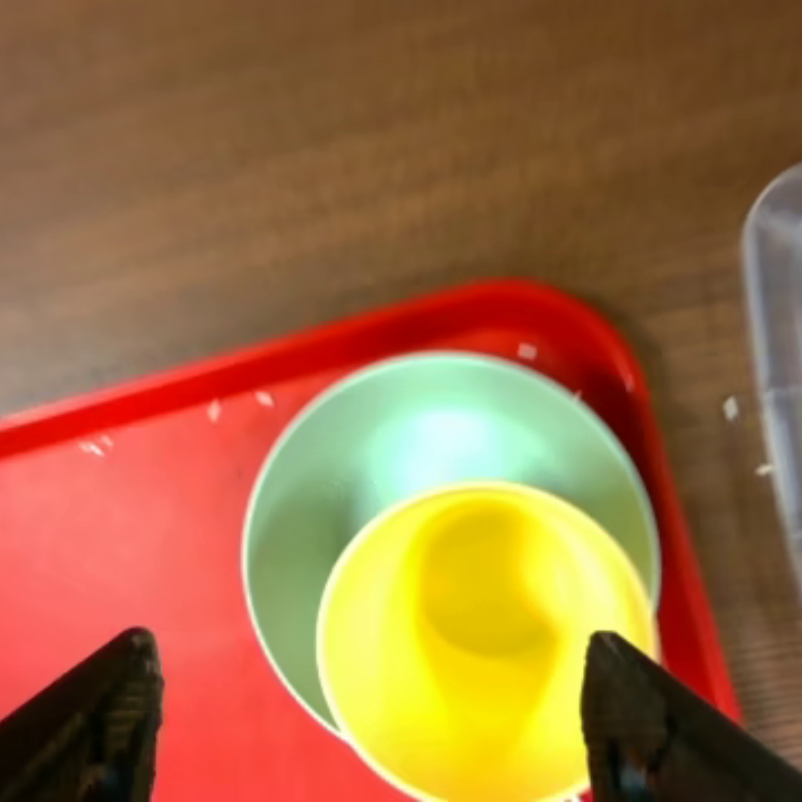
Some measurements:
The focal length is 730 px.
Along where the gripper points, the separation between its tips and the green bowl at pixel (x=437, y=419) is 14.5 cm.
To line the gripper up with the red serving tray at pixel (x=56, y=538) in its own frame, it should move 12.4 cm to the left and 9.6 cm down.
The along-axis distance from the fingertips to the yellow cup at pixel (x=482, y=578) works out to 12.2 cm.
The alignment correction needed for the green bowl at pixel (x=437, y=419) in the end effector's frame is 2.2 cm to the right and 3.6 cm down.
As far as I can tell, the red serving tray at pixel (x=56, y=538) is 28.3 cm from the camera.
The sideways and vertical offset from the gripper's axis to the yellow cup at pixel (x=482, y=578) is 3.6 cm to the right and 8.2 cm down.
